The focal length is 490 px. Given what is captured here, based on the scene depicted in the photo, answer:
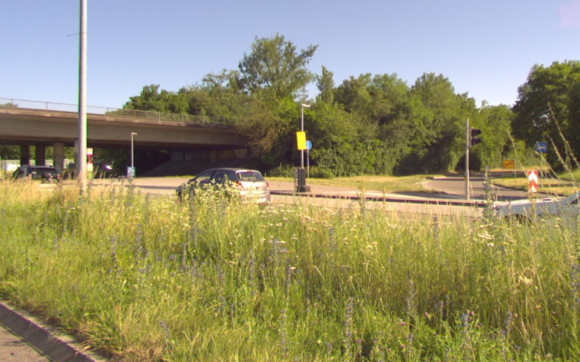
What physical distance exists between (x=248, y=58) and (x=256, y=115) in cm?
745

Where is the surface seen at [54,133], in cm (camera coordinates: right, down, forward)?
(-2326, -471, 5070)

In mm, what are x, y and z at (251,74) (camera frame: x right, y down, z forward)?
(-4670, -12635, 59928)

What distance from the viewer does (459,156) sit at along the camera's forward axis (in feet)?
253

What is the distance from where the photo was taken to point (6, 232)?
8.04m

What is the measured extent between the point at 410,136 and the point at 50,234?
57.5 m

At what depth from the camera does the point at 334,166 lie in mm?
54977

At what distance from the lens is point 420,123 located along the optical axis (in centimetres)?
6366

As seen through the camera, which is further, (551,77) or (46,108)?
(551,77)

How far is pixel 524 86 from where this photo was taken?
2625 inches

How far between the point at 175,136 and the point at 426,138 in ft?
109

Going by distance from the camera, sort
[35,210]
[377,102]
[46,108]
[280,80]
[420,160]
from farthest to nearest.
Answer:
1. [420,160]
2. [377,102]
3. [280,80]
4. [46,108]
5. [35,210]

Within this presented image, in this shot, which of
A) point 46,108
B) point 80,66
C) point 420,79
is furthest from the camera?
point 420,79

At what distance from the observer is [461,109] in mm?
74662

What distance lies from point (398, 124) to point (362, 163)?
272 inches

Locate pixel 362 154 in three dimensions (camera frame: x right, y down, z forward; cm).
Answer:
(860, -304, 5741)

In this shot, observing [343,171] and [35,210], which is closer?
[35,210]

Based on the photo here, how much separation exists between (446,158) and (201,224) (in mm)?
71273

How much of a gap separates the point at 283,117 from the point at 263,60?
7402mm

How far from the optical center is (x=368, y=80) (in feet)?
236

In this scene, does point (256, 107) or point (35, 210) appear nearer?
point (35, 210)

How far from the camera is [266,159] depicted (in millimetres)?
57628

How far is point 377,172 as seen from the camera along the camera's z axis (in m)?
60.0
